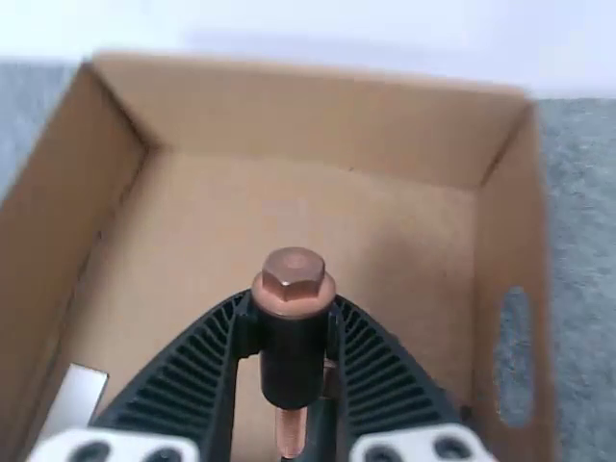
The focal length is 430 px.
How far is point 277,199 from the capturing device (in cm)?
23.3

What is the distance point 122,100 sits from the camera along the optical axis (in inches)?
8.37

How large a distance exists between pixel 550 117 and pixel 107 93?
0.241m

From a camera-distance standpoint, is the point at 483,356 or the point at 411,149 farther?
the point at 411,149

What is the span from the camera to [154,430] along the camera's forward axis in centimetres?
7.8

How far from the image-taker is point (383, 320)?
0.203 meters

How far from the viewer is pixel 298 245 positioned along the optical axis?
0.221 meters

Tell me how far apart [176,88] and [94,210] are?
71 mm

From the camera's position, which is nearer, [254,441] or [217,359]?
[217,359]

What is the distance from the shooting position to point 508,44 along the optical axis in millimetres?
240

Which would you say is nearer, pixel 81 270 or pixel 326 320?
pixel 326 320

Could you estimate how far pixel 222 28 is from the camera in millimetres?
250

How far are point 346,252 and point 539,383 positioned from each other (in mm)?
105

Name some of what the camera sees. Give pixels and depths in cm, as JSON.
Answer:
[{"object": "copper bolt", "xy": [293, 279], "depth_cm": 11.0}, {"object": "small white scrap", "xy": [75, 398], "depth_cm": 19.0}, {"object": "black sleeve", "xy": [291, 361], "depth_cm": 11.9}, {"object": "cardboard box", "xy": [319, 126], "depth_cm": 20.8}]

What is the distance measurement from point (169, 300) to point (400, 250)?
116 mm

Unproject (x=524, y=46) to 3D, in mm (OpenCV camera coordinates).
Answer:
(114, -102, 240)

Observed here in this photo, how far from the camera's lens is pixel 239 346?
0.367 ft

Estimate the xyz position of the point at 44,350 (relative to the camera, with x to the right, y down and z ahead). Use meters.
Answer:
(-0.119, 0.052, 0.189)
